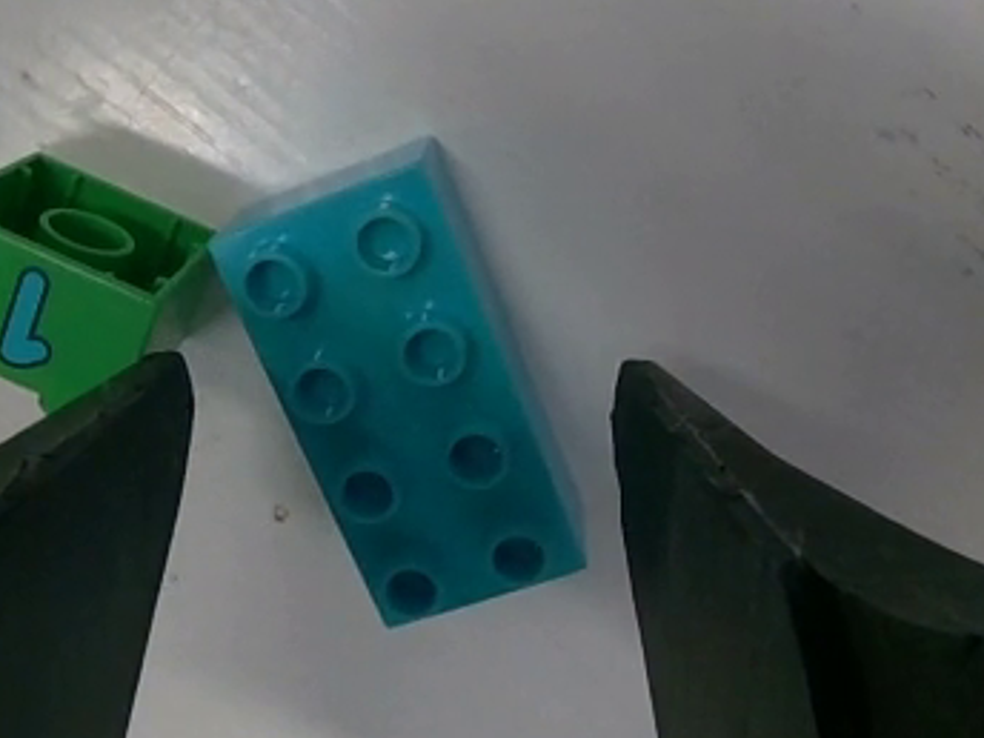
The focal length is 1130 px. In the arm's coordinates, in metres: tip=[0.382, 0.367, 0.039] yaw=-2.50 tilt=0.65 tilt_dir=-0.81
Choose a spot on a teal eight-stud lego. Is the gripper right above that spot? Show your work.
Teal eight-stud lego: pixel (401, 379)
Going straight down, the gripper lands at: (398, 379)
Offset right in the picture ≈ 0.001 m
Offset up in the picture ≈ -0.001 m
Picture right, in the arm's axes = (cos(yaw), sin(yaw)) = (cos(-2.50), sin(-2.50)) = (-0.801, -0.598)
Picture up, in the arm's axes = (-sin(yaw), cos(yaw)) = (0.598, -0.801)
Move = offset right × picture right + offset up × picture up = 0.001 × (-0.801, -0.598) + (-0.001) × (0.598, -0.801) = (-0.001, 0.000) m
Goal = tip + move = (0.382, 0.367) + (-0.001, 0.000) = (0.381, 0.367) m
Length of the move = √((-0.001)² + 0.000²) = 0.001 m
Lined up (within 0.02 m)? 0.001 < 0.02, so yes
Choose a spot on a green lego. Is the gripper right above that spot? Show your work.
Green lego: pixel (50, 281)
Going straight down, the gripper lands at: (398, 379)
Offset right in the picture ≈ -0.043 m
Offset up in the picture ≈ 0.015 m
Picture right, in the arm's axes = (cos(yaw), sin(yaw)) = (cos(-2.50), sin(-2.50)) = (-0.801, -0.598)
Picture up, in the arm's axes = (-sin(yaw), cos(yaw)) = (0.598, -0.801)
Move = offset right × picture right + offset up × picture up = -0.043 × (-0.801, -0.598) + 0.015 × (0.598, -0.801) = (0.043, 0.014) m
Goal = tip + move = (0.382, 0.367) + (0.043, 0.014) = (0.425, 0.381) m
Length of the move = √(0.043² + 0.014²) = 0.045 m
Lined up (within 0.02 m)? 0.045 ≥ 0.02, so no
